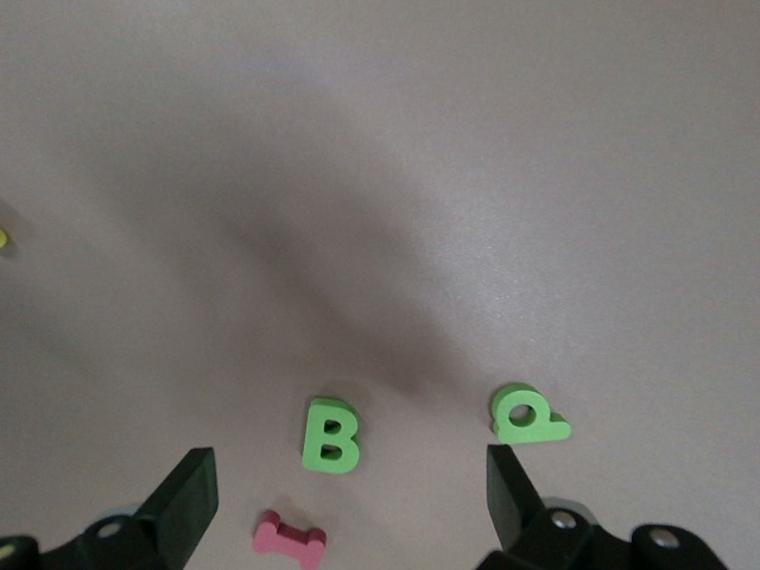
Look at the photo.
At its longest, the small green letter at (x=330, y=450) measures roughly thirty-four millimetres.
For the small green letter at (x=330, y=450), the width is twenty-one millimetres.
